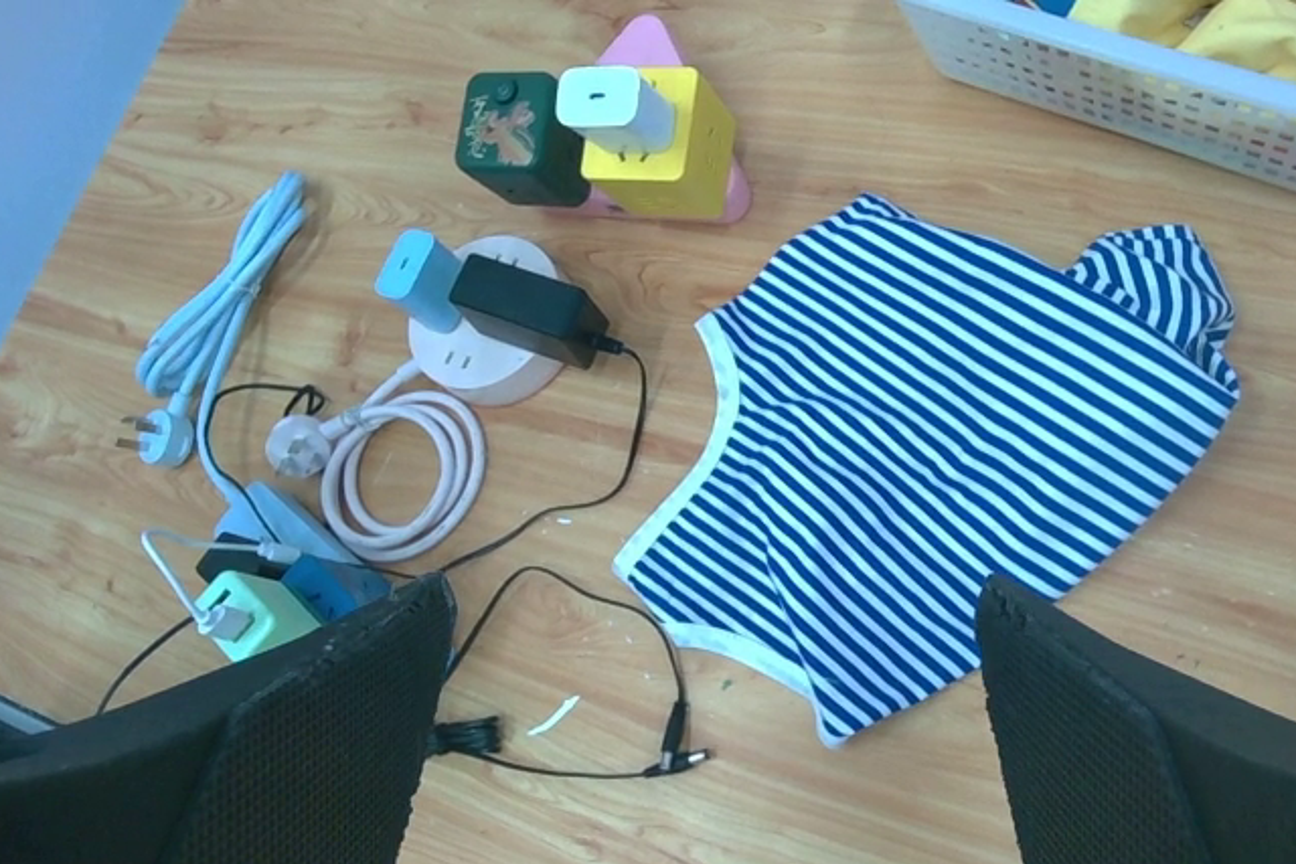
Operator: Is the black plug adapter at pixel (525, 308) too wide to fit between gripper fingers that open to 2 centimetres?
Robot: Yes.
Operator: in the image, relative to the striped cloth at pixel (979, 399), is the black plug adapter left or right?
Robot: Left.
